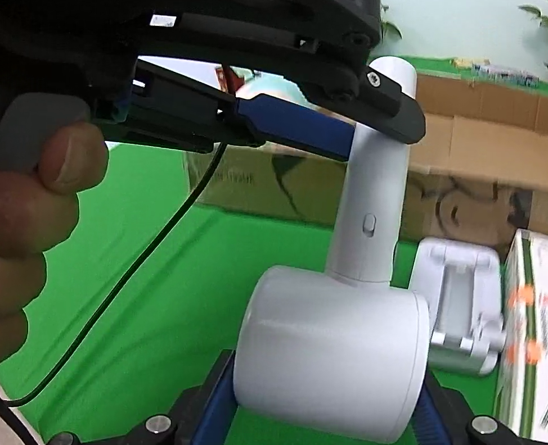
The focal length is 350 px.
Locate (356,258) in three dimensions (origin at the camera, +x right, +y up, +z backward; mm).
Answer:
(26, -11, -108)

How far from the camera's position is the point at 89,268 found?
1.015 ft

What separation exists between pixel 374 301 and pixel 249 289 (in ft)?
0.512

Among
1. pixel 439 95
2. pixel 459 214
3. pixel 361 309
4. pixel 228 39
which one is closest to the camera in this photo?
pixel 228 39

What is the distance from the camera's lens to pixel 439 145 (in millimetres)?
396

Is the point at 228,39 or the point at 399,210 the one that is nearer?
the point at 228,39

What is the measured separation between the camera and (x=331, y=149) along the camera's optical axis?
0.458 feet

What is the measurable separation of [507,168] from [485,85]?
0.183 m

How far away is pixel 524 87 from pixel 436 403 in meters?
1.040

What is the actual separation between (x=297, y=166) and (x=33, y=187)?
8.43 inches

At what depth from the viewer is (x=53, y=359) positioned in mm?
219

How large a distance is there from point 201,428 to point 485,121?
550mm

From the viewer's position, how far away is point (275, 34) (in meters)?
0.079

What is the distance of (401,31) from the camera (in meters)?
1.065

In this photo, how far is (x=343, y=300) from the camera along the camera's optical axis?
0.336ft

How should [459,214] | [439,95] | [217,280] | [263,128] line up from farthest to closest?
[439,95] → [217,280] → [459,214] → [263,128]

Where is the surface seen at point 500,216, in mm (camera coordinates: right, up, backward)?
(156, 8, -204)

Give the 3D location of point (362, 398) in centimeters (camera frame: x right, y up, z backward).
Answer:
(2.4, -5.0, -8.7)

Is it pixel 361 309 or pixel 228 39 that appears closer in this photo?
pixel 228 39

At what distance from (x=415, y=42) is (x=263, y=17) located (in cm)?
127.5

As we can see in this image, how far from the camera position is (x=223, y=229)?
31.5 cm

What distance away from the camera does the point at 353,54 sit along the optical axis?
8.3 centimetres

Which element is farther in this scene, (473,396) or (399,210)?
(473,396)
